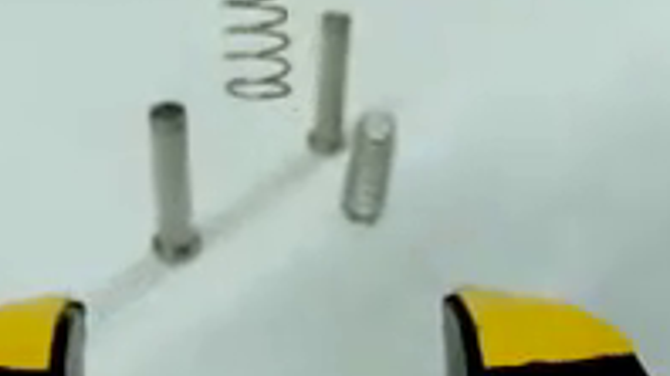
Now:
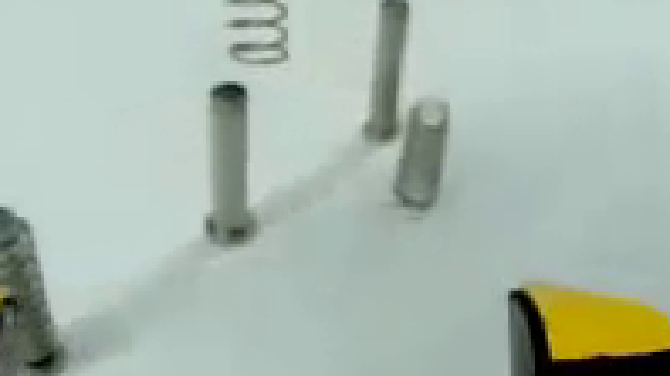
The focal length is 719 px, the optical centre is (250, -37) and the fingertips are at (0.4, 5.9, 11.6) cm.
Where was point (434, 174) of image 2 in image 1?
[381, 188]
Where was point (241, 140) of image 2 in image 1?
[183, 158]
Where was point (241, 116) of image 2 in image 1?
[182, 135]
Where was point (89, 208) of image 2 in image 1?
[38, 228]
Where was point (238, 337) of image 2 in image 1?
[189, 354]
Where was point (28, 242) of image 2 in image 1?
out of view
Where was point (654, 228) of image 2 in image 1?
[603, 235]
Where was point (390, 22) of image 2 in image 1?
[332, 36]
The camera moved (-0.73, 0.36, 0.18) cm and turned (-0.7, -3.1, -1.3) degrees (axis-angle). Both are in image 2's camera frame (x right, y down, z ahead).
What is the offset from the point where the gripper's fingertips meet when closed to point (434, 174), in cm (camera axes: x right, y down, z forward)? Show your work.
Same point in image 1: (381, 188)
Lens distortion: too large to triangulate
Depth ≈ 25.0 cm
Right of the camera ≈ 6.8 cm
Down from the camera ≈ 7.7 cm
Offset = (right, down, depth) - fingertips = (6.8, 7.7, 25.0) - (0.4, 5.9, 11.6) = (6.4, 1.8, 13.4) cm
Between the fingers? no
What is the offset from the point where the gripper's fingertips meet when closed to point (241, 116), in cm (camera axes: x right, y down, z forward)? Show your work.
Same point in image 1: (182, 135)
Lens distortion: small
With the camera's turn undone = (182, 135) rotated by (0.7, 3.1, 1.3) degrees = (217, 124)
Parallax in x = 217 - 241 = -24 px
Pixels from centre = 217 - 250 = -33 px
Depth = (focal length × move right - pixels from centre × move ahead) / parallax = (719 × (-0.73) - (-33) × 0.18) / (-24) = (-524.87 - (-5.94)) / (-24) = -518.93 / (-24) = 21.6 cm
Right of the camera = (x - centre x) × depth / focal length = (241 - 250) × 21.6 / 719 = -0.3 cm
Down from the camera = (y - centre y) × depth / focal length = (116 - (-37)) × 21.6 / 719 = 4.6 cm
Offset = (right, down, depth) - fingertips = (-0.3, 4.6, 21.6) - (0.4, 5.9, 11.6) = (-0.7, -1.3, 10.0) cm
Between the fingers? no
